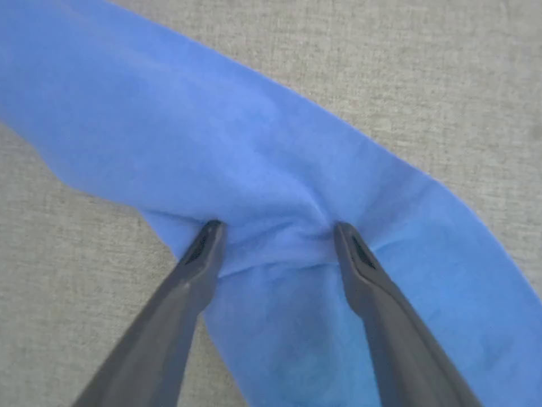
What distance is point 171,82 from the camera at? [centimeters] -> ~9.7 centimeters
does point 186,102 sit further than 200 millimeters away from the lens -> nope
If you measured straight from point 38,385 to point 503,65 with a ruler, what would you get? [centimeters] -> ~21.3 centimeters
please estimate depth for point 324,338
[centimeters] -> ~9.9 centimeters
